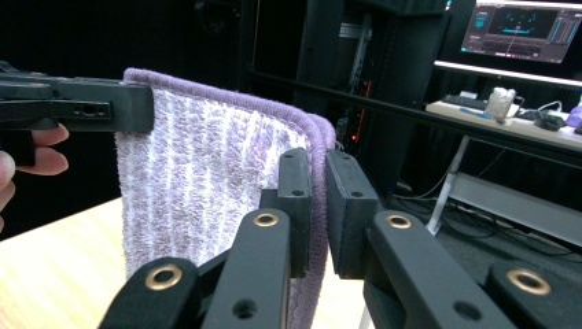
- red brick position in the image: no red brick visible
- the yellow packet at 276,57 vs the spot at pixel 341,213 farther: not in view
- the towel at 206,185 compared to the spot at pixel 331,110, nearer: the towel at 206,185
